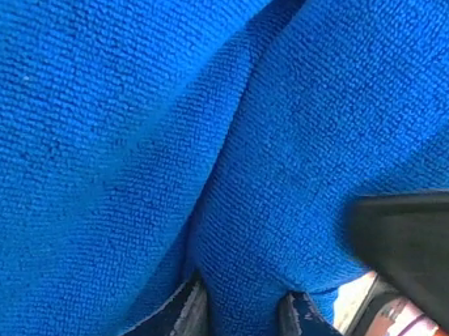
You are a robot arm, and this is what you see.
Which way, and how far, should the hand shift sideways to be centered on the blue towel near (134,101) in centimetres? Answer: left by 2.0
